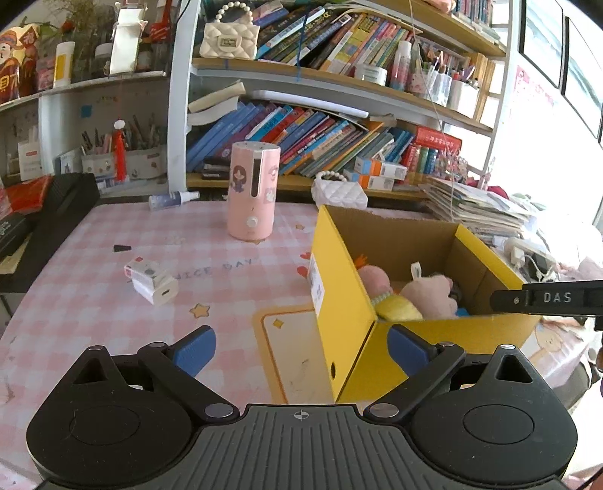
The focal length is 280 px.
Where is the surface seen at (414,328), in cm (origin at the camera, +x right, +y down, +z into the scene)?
(8.2, 5.1, 19.3)

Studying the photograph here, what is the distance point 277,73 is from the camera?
540 millimetres

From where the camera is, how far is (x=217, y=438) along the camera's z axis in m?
0.049

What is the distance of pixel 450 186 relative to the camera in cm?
64.4

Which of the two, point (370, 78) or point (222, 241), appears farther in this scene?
point (370, 78)

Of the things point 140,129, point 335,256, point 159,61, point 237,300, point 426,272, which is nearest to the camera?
point 335,256

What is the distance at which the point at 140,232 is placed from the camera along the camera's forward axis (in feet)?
1.507

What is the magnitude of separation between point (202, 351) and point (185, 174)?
56.6cm

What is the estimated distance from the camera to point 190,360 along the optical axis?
0.344 ft

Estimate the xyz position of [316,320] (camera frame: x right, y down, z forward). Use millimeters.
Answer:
(17, 75, 345)

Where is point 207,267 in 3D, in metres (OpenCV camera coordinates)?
(-0.143, 0.012, 0.404)

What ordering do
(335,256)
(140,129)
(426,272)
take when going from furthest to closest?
1. (140,129)
2. (426,272)
3. (335,256)

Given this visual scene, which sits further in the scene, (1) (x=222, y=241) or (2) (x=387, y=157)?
(2) (x=387, y=157)

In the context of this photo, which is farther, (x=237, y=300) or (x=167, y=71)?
(x=167, y=71)

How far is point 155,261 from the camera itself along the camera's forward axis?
1.299ft

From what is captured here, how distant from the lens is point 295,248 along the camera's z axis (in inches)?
19.26

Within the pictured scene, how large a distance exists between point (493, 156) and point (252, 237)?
0.834m

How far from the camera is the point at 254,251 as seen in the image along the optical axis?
1.518 feet

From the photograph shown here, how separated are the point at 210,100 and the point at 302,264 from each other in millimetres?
437

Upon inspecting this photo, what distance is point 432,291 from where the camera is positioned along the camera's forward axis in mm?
304

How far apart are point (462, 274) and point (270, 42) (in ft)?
2.052

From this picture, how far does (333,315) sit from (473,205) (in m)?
0.547

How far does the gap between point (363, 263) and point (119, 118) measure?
2.766 ft
